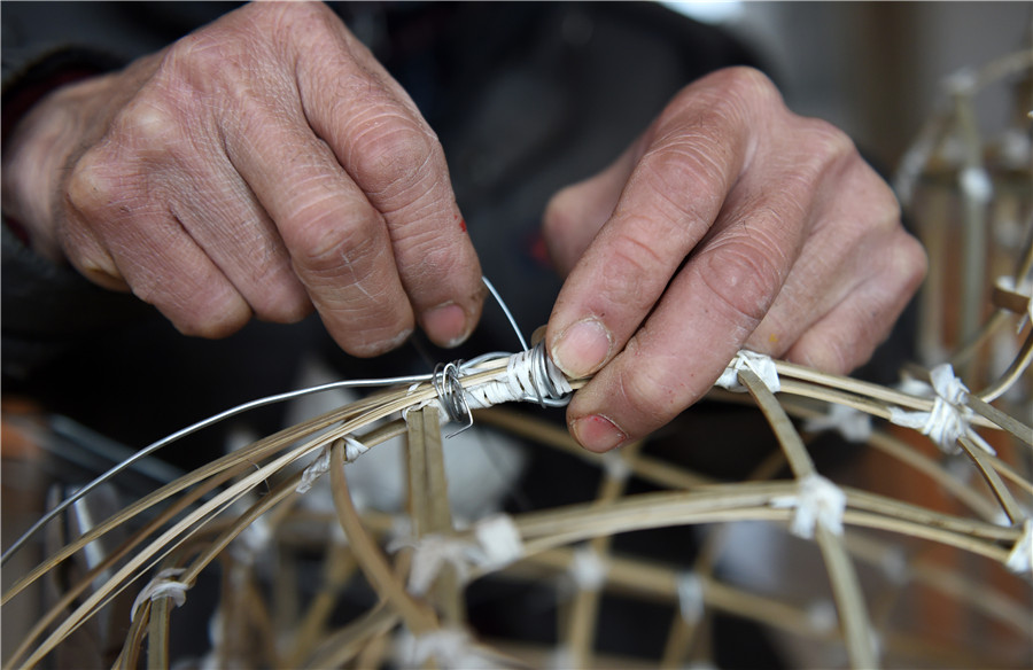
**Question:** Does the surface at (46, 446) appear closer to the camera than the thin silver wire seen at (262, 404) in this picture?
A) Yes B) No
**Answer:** B

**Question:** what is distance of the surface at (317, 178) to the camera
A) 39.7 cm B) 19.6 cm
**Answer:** B

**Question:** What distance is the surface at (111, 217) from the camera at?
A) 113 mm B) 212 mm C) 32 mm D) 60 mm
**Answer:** B

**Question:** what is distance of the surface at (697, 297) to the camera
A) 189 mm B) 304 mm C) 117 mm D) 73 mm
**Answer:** A

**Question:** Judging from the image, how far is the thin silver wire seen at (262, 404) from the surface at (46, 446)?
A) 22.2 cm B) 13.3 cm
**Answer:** B

